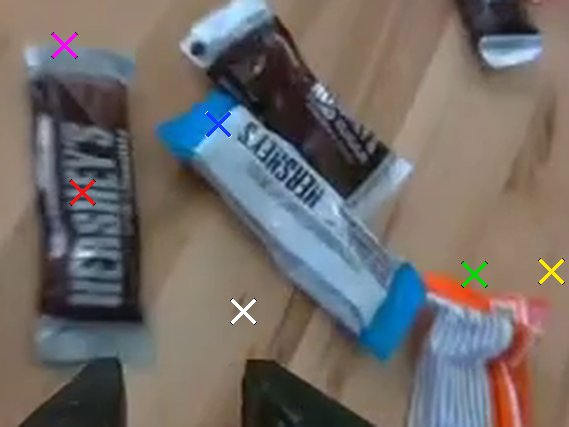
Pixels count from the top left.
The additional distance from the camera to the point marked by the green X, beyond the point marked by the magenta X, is 2.1 inches.
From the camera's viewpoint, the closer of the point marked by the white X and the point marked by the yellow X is the point marked by the white X.
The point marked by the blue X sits 8.9 inches from the camera.
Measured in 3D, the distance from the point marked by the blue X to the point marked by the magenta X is 2.0 inches.
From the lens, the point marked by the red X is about 7.7 inches away.
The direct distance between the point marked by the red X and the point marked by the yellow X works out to 6.8 inches.
